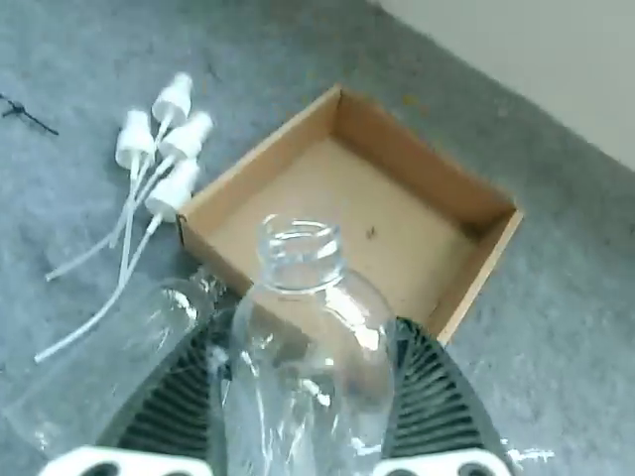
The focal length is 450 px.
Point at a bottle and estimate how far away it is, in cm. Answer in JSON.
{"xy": [310, 399], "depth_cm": 10.5}
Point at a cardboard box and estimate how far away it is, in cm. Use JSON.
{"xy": [427, 230], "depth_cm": 31.0}
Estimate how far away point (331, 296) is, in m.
0.103
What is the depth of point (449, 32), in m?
0.410
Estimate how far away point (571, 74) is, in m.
0.371
